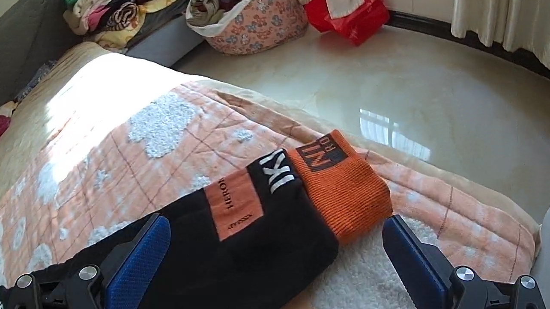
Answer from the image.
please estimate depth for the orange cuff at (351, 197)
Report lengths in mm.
Approximately 164 mm.
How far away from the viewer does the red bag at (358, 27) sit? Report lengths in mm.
Approximately 1099 mm.
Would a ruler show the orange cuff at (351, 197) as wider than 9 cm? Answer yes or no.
No.
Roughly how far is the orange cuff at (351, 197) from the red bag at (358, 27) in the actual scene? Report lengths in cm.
Approximately 115.0 cm.
